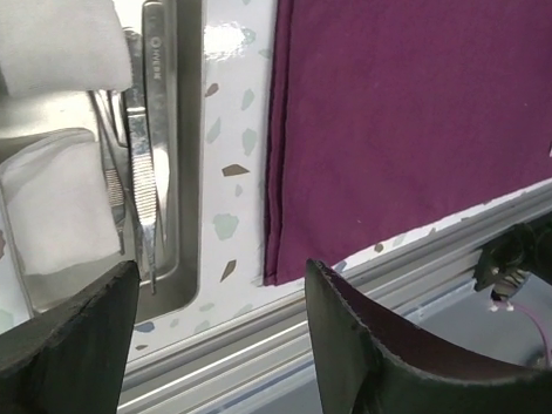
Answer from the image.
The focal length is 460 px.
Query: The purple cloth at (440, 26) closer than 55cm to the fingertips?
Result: yes
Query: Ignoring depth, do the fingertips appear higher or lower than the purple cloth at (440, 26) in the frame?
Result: lower
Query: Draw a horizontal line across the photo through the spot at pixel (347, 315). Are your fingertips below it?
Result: no
